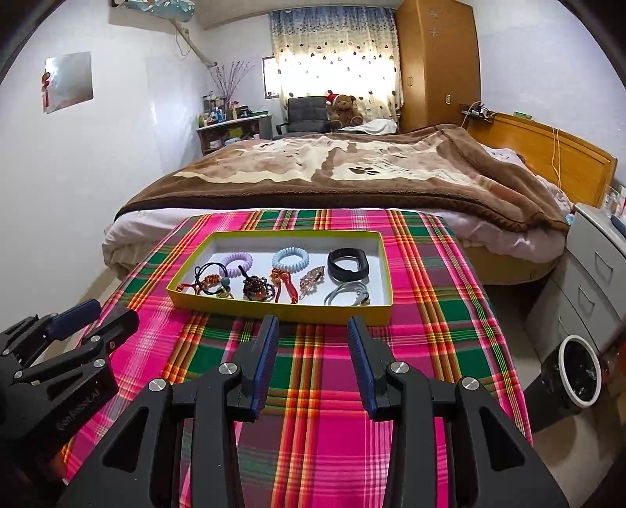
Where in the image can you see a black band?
[348, 265]

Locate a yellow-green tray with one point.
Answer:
[273,310]

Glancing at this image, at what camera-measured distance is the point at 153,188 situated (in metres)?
0.76

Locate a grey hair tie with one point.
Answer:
[346, 293]

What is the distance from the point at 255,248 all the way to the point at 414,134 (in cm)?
179.7

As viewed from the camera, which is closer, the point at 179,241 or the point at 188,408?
the point at 188,408

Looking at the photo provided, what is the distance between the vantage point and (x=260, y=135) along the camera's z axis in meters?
2.20

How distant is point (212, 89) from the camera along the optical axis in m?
2.11

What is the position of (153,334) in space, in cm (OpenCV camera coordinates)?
(-20.2, 9.3, 25.1)

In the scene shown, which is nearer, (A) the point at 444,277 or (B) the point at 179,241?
(A) the point at 444,277

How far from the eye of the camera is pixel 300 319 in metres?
0.26

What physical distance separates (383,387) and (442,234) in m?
0.39

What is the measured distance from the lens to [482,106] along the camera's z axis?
1214 millimetres

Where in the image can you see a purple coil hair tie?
[236, 263]

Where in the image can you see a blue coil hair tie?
[290, 259]

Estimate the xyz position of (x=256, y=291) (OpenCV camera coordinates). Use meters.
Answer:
(-0.068, 0.037, 0.293)

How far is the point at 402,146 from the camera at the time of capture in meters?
1.33

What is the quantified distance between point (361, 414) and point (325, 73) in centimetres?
285.0

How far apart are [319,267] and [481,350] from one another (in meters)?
0.23

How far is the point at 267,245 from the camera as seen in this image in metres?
0.38

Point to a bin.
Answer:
(578, 371)

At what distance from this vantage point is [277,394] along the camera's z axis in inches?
7.75

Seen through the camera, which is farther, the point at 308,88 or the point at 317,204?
the point at 308,88
